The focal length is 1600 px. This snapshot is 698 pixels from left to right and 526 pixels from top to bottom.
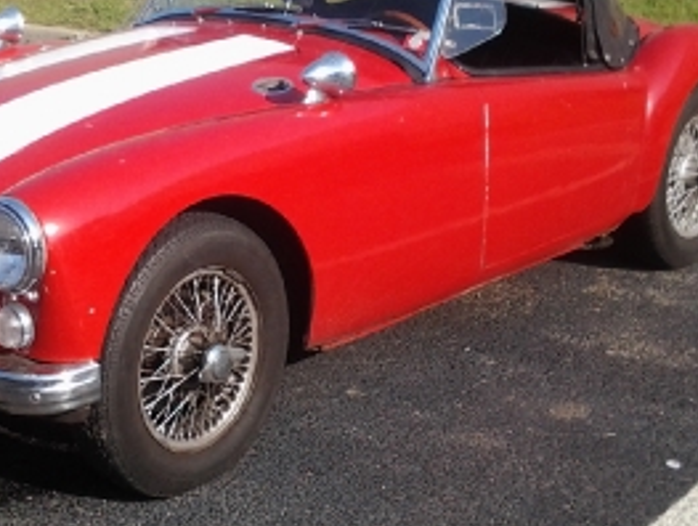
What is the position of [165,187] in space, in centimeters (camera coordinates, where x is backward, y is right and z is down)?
(-382, -44, -18)

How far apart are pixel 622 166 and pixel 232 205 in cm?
184

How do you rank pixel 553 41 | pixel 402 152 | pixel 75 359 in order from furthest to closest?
pixel 553 41 → pixel 402 152 → pixel 75 359

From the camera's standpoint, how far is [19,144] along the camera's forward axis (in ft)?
13.5

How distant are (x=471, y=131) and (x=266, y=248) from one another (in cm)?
90

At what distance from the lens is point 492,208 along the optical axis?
485cm

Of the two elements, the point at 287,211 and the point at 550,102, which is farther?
the point at 550,102

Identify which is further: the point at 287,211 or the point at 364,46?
the point at 364,46

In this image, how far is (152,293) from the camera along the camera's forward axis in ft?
12.5

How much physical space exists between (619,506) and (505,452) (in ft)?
1.34

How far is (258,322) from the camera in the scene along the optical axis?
4129 millimetres

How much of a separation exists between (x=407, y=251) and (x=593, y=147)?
100cm

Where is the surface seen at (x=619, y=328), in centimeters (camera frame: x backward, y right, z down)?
(-533, 88, 21)

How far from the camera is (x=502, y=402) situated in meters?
4.70

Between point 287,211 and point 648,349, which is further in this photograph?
point 648,349

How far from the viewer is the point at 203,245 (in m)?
3.92

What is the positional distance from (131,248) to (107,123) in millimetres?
589

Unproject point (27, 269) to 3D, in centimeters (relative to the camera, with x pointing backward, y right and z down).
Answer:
(-363, -73, 2)

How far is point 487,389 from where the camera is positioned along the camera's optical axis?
15.7 feet

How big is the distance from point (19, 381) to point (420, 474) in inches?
44.1

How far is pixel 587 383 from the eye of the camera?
15.9 ft

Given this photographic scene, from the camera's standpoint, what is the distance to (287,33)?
504cm

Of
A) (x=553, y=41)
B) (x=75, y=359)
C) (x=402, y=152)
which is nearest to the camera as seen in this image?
(x=75, y=359)
